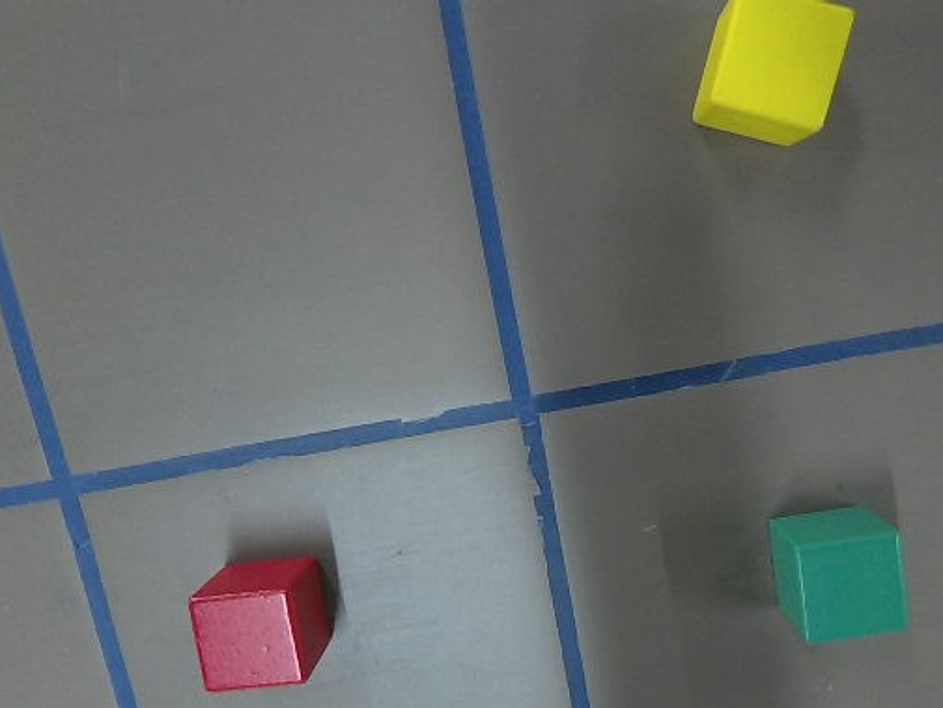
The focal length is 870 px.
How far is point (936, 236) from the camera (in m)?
0.420
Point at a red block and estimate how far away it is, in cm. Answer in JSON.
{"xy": [260, 615], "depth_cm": 40.5}
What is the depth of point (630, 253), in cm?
42.1
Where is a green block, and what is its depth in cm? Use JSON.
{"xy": [837, 559], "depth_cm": 39.9}
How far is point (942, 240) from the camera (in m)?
0.420
